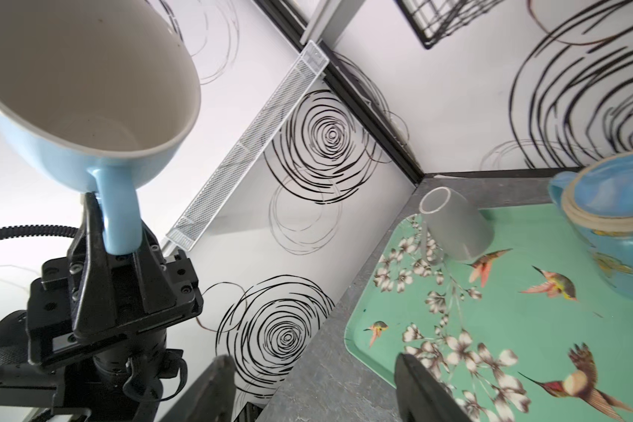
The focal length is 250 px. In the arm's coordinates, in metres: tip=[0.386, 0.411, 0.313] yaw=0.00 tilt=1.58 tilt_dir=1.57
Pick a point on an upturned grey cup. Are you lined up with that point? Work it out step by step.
Upturned grey cup: pixel (455, 225)
Going straight down, the gripper lands: below the image
Gap right in the image ~ 0.088 m
Gap up in the image ~ 0.277 m
Image right, in the arm's axes = (cos(yaw), sin(yaw)) = (cos(0.00), sin(0.00)) = (1.000, 0.000)
Image up, in the arm's axes = (-sin(yaw), cos(yaw)) = (0.000, 1.000)
Move = gap right * image right + gap up * image up = 0.088 * (1.000, 0.000) + 0.277 * (0.000, 1.000) = (0.088, 0.277) m
Target = tip + move = (0.386, 0.411) + (0.088, 0.277) = (0.474, 0.688) m
Distance to move = sqrt(0.088**2 + 0.277**2) = 0.291 m
Lined up (within 0.02 m)? 0.291 >= 0.02, so no
